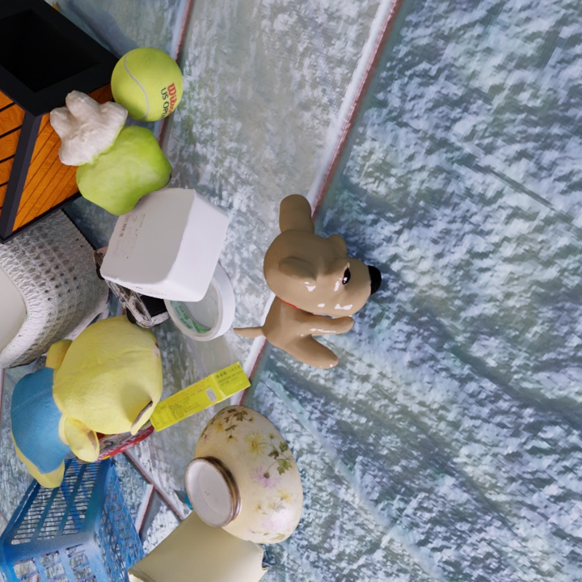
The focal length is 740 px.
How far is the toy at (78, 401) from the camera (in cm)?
81.8
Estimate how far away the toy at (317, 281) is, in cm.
58.8
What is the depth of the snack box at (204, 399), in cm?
78.9
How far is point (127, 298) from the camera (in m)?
0.783
